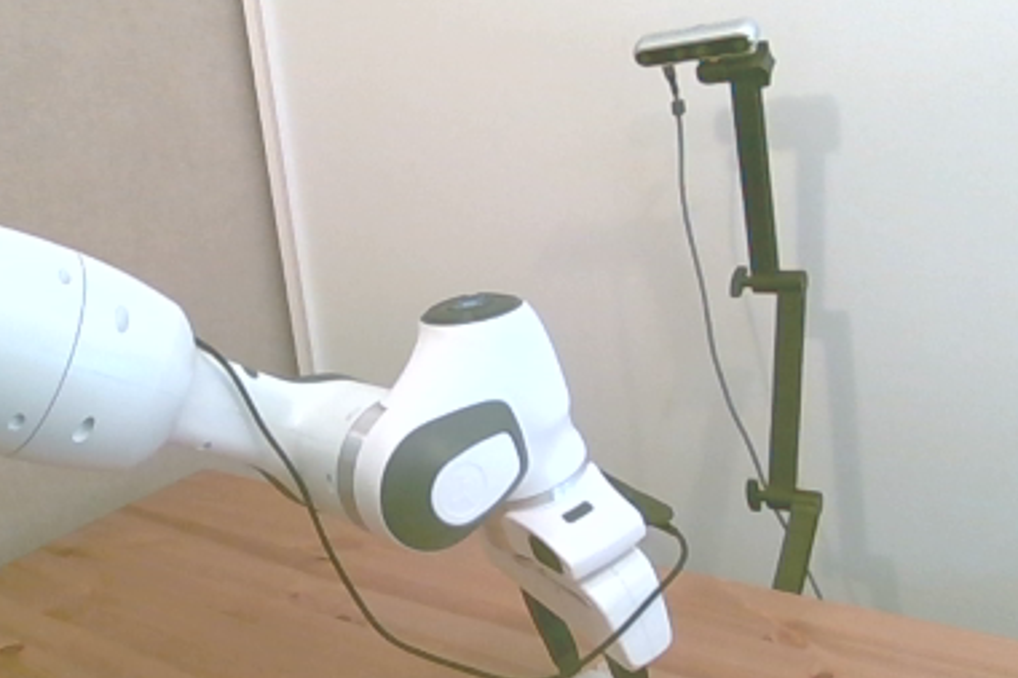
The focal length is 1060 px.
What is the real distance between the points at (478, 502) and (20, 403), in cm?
28.6
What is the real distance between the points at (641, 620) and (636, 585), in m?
0.023
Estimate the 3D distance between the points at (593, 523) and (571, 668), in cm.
21.9
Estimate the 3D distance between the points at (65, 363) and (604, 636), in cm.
41.4
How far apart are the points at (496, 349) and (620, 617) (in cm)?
19.0
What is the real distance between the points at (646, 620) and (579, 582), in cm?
5.0
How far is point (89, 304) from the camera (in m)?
0.499
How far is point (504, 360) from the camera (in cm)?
66.6
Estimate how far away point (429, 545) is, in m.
0.646
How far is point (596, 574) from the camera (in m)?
0.682
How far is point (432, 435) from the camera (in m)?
0.632
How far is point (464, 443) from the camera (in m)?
0.631
